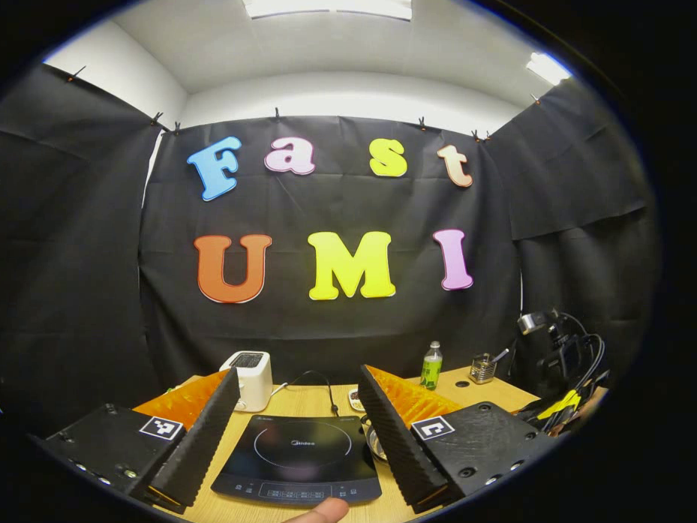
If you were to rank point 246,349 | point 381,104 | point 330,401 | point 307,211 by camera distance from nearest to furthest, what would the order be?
point 330,401 < point 246,349 < point 307,211 < point 381,104

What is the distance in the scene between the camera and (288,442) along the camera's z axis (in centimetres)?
34.1

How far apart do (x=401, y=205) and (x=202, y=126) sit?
103.8 centimetres

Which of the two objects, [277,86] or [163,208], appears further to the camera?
[277,86]

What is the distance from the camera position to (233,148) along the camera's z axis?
0.85 m

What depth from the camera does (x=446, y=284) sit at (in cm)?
94.9

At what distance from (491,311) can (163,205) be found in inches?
59.17

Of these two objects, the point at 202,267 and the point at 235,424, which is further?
the point at 202,267

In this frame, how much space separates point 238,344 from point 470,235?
1.09 m

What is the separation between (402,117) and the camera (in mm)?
1113

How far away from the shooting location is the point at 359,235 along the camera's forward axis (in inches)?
37.24

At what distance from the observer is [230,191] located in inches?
32.99

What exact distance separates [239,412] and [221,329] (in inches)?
14.50

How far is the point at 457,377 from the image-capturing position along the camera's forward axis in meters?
0.71

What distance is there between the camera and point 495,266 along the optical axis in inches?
38.85

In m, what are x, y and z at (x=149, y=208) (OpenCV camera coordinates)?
(-0.781, -0.257, 0.696)

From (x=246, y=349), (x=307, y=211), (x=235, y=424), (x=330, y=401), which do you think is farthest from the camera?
(x=307, y=211)

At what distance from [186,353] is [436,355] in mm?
865

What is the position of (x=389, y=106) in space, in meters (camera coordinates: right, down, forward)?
(0.293, -1.033, 1.139)

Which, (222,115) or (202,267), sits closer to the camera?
(202,267)

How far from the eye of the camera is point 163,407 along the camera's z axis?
6.3 centimetres

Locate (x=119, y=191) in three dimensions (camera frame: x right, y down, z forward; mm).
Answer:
(-817, -310, 540)

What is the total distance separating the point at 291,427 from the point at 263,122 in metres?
1.29
